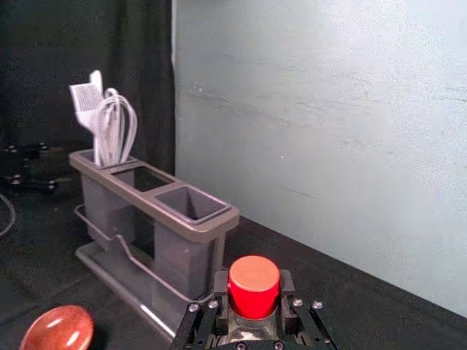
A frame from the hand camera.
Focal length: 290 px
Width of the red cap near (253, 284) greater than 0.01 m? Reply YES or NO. YES
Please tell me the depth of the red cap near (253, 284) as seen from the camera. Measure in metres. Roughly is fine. That's 0.13 m.
